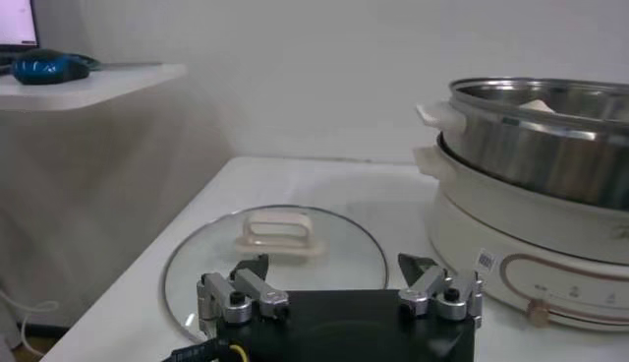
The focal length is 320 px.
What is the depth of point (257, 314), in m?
0.16
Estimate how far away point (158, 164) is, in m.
0.81
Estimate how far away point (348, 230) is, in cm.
49.1
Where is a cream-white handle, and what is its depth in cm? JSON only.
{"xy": [439, 116], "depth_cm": 36.6}
